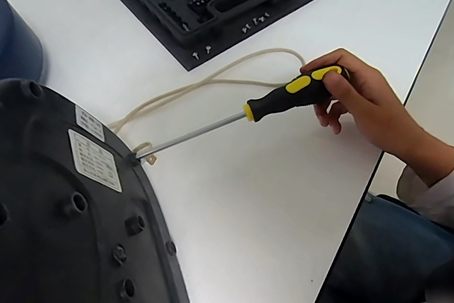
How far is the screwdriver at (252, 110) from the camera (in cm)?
29.2
